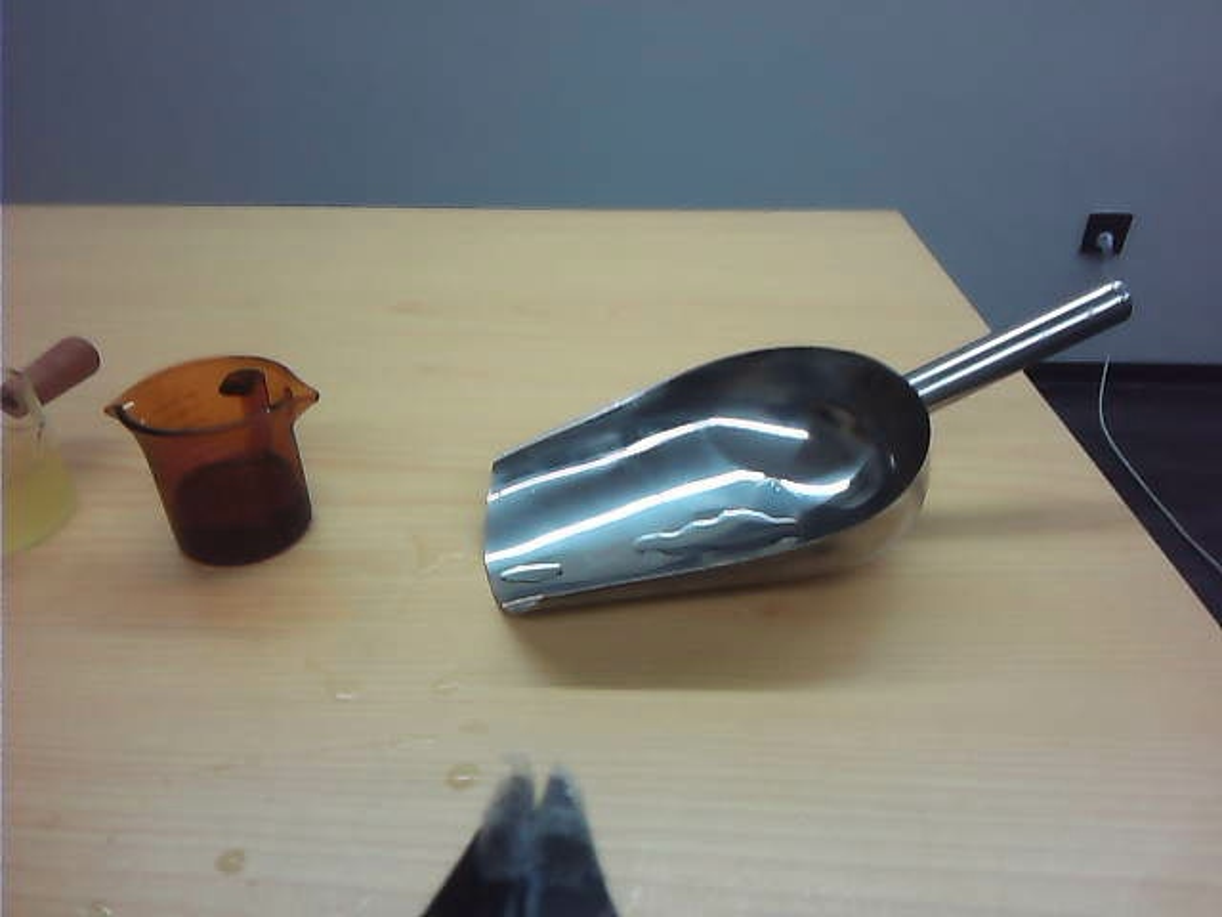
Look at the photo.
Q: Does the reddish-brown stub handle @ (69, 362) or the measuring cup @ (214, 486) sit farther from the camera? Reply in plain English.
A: Of the pair the reddish-brown stub handle @ (69, 362) and the measuring cup @ (214, 486), the one farther out is the reddish-brown stub handle.
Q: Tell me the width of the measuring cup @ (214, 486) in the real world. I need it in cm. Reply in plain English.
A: The span of the measuring cup @ (214, 486) from edge to edge is 5.4 cm.
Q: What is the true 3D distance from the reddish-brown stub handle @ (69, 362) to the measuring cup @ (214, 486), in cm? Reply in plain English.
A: The distance from the reddish-brown stub handle @ (69, 362) to the measuring cup @ (214, 486) is 12.5 cm.
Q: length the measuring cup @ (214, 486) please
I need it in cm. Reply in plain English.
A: In real life, the measuring cup @ (214, 486) is about 7.9 cm long.
